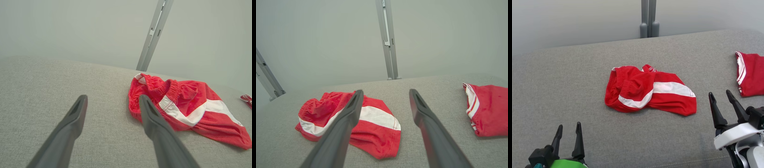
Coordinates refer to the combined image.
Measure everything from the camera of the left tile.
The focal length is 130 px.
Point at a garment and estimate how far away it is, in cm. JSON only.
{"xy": [185, 109], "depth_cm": 25.3}
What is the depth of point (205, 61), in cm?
81.3
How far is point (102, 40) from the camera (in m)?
0.720
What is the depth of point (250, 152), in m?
0.264
